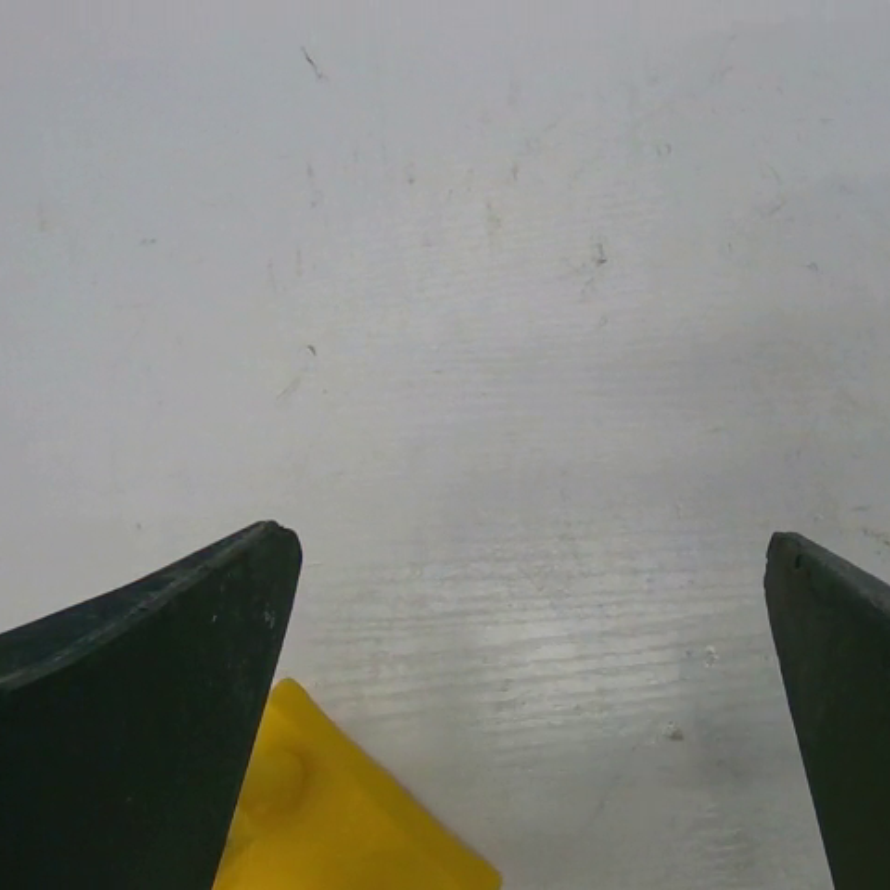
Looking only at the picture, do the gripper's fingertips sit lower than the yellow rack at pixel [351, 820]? no
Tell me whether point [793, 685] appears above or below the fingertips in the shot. below
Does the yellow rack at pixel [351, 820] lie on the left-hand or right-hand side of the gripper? left
